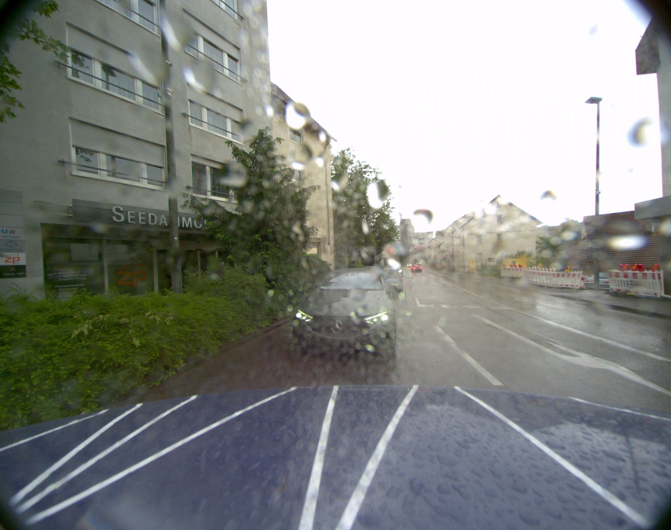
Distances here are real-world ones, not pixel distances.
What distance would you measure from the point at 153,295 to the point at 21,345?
8810 millimetres

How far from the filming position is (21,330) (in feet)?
8.53

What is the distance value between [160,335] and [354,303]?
3.03 metres

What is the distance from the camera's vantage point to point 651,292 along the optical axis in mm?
8974

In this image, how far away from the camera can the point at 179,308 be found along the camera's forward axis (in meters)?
4.15

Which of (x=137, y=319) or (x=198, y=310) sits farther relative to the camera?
(x=198, y=310)

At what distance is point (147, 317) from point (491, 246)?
42.3m

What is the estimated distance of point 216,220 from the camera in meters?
6.91

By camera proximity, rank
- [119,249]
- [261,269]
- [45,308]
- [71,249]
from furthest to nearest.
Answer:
1. [119,249]
2. [71,249]
3. [261,269]
4. [45,308]

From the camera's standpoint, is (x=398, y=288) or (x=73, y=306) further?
(x=398, y=288)

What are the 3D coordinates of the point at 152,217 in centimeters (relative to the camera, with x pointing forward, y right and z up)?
(778, -607, 166)

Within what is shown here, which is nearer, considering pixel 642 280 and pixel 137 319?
pixel 137 319

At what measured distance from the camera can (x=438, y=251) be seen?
6814 centimetres

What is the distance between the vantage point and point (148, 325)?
11.2ft

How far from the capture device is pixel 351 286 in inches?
297

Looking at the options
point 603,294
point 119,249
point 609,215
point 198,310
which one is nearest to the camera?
point 198,310

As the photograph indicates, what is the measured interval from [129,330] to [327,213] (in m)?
15.8

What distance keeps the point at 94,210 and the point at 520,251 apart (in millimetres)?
44546

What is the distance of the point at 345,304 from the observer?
4544 millimetres

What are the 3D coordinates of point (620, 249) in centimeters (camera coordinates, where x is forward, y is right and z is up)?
(2438, 2934, 189)

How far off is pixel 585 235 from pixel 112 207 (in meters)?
59.8

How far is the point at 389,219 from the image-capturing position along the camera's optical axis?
1109 inches

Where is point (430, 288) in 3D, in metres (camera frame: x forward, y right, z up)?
(16.78, 6.66, -1.46)
